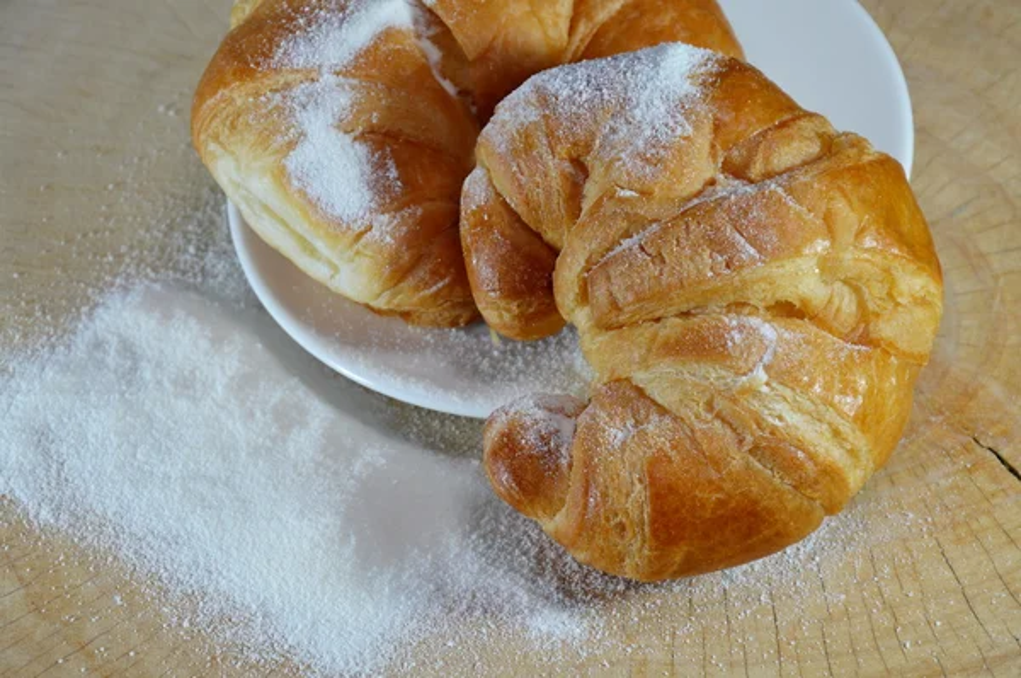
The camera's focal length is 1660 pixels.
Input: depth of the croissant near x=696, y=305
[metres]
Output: That's 0.410 metres.
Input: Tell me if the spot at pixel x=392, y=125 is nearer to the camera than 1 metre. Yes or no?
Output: yes
